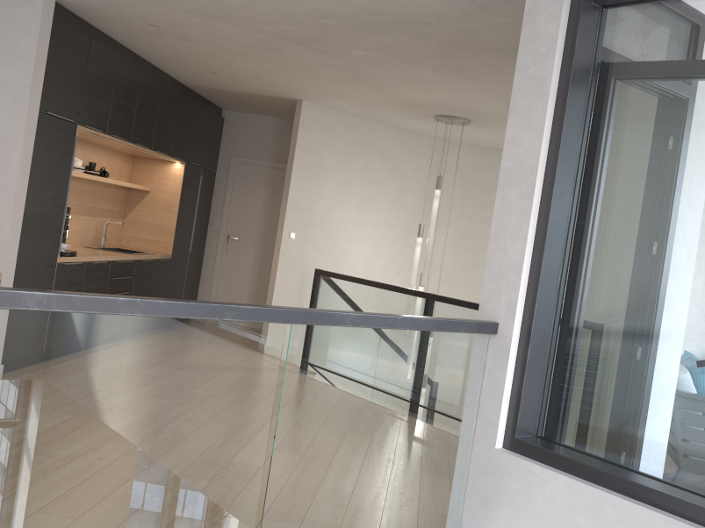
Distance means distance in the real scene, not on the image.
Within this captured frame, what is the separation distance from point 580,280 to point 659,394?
545 millimetres

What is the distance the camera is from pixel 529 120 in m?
3.16

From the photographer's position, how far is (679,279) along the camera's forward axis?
9.10ft

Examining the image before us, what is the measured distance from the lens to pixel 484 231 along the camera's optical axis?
9588 millimetres

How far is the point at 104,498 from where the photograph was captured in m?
2.24

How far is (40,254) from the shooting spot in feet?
19.4

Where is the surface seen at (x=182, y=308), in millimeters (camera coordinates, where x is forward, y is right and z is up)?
(2294, -495, -128)

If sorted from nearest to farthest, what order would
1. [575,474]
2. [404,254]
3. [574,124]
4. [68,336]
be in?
[68,336] < [575,474] < [574,124] < [404,254]

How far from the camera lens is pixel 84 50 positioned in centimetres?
604

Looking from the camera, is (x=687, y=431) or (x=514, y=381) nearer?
(x=687, y=431)

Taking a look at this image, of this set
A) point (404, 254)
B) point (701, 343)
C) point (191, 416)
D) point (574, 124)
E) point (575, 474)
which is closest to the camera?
point (191, 416)

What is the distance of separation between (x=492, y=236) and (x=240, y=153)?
7.06m

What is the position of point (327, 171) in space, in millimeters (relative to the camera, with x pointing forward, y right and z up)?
(8497, -276, 1012)

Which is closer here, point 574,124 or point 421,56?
point 574,124

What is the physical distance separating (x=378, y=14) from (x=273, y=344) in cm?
276

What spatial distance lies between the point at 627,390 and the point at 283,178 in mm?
7376

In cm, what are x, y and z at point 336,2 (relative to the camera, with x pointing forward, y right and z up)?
(452, -9, 153)

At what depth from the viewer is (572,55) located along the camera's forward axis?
10.1ft

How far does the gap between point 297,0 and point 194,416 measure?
3.02 m

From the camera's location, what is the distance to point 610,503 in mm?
2722

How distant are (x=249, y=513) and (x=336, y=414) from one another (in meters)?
0.43

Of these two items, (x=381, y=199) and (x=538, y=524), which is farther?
(x=381, y=199)

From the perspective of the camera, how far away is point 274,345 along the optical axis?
99.8 inches
